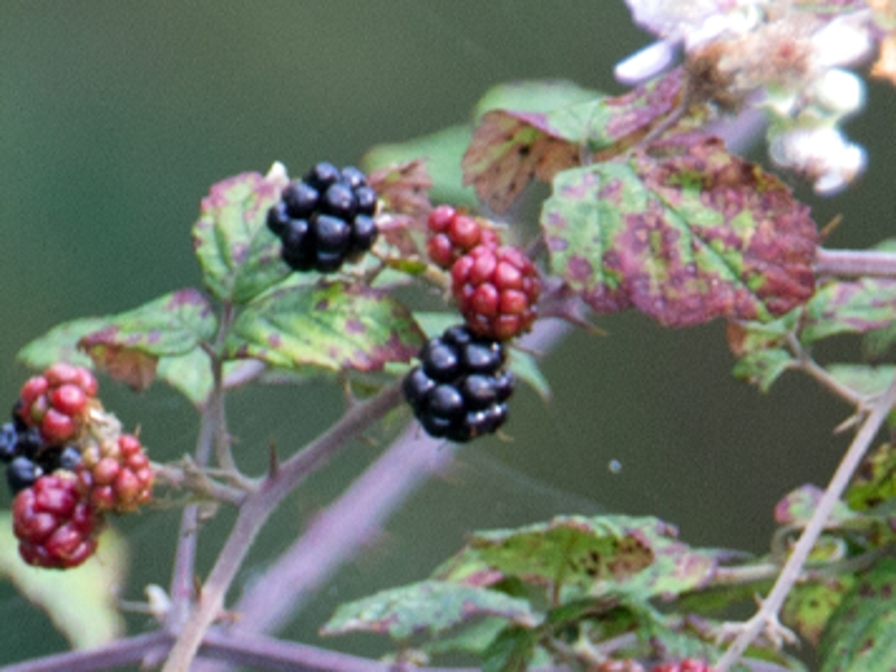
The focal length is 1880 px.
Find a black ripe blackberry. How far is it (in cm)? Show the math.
Location: (459, 386)
Opposite edges: (449, 439), (469, 330)
Apparent span = √((469 - 449)² + (439 - 330)²) = 111 px
Real span ≈ 1.7 cm
Depth = focal length · real span / apparent span = 1880 · 1.7 / 111 = 28.8 cm
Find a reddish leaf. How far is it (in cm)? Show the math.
Location: (680, 237)
Opposite edges: (542, 220), (814, 252)
Apparent span = √((814 - 542)² + (252 - 220)²) = 274 px
Real span ≈ 4.2 cm
Depth = focal length · real span / apparent span = 1880 · 4.2 / 274 = 28.8 cm
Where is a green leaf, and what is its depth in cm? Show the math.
Location: (590, 557)
Opposite edges: (454, 557), (718, 562)
Apparent span = √((718 - 454)² + (562 - 557)²) = 264 px
Real span ≈ 4.7 cm
Depth = focal length · real span / apparent span = 1880 · 4.7 / 264 = 33.5 cm
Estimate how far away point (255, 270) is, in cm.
31.9
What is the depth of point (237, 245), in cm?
32.3
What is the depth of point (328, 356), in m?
0.298
